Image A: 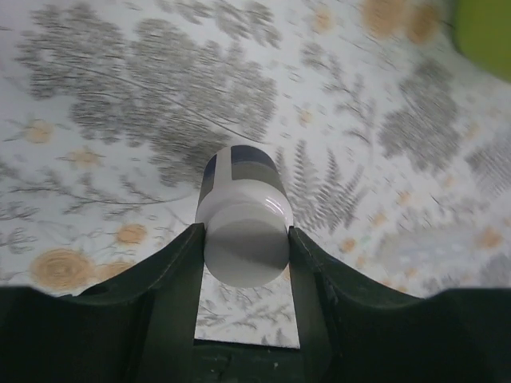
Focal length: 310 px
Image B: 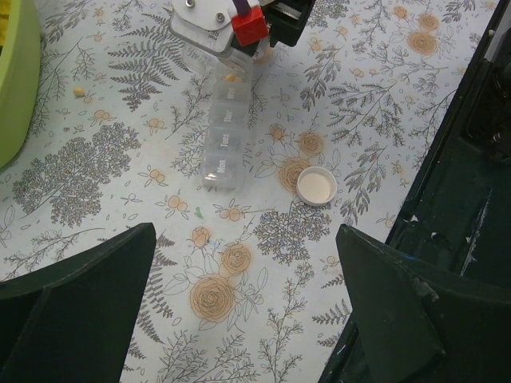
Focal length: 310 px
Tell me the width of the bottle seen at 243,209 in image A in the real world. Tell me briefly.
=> About 1.6 in, judging by the image.
